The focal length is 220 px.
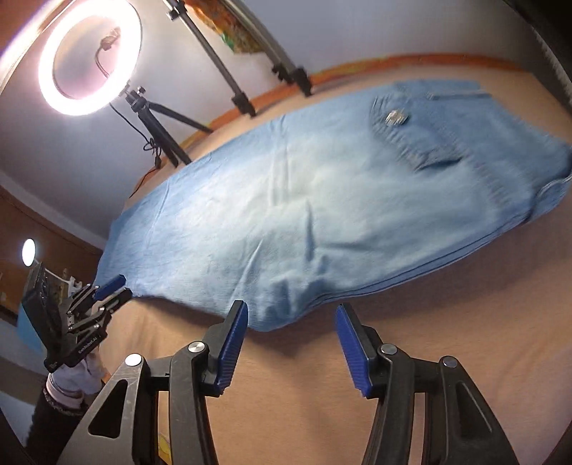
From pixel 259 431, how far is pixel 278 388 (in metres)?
0.046

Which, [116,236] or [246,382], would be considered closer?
[246,382]

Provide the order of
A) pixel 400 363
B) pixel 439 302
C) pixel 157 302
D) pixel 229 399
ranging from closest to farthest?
pixel 400 363, pixel 439 302, pixel 229 399, pixel 157 302

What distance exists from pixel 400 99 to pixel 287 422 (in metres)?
0.310

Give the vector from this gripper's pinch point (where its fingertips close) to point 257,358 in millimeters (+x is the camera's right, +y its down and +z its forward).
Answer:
(-26, 55, 36)

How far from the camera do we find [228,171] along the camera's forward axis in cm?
28.3

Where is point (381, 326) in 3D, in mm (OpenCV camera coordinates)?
(60, 51, 129)

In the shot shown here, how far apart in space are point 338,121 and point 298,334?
0.690ft

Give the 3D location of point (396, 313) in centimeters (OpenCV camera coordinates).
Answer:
(6.9, 4.3, 12.7)

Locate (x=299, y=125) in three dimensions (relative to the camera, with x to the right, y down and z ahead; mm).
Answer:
(14, -146, 240)

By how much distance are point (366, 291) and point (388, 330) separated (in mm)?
31

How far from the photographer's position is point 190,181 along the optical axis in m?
0.341

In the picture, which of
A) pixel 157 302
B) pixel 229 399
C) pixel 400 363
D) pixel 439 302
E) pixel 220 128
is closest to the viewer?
pixel 400 363

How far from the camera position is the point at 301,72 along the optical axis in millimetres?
273

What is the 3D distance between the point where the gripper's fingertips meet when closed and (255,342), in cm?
6.7

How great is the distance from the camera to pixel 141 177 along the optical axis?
0.671 metres

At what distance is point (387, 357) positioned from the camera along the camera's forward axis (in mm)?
64

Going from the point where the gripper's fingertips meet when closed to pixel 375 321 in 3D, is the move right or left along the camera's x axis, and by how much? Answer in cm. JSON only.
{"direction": "right", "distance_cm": 5.6}

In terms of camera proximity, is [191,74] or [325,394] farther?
[191,74]

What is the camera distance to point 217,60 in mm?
253

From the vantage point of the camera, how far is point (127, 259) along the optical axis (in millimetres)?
390

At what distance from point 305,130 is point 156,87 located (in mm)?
449

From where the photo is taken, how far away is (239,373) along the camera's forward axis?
0.545 ft

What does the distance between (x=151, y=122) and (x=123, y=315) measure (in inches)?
14.86

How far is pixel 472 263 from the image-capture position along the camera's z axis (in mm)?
110

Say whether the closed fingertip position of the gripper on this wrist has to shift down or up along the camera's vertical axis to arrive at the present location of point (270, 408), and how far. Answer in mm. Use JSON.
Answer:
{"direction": "down", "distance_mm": 89}

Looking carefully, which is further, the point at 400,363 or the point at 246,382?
the point at 246,382
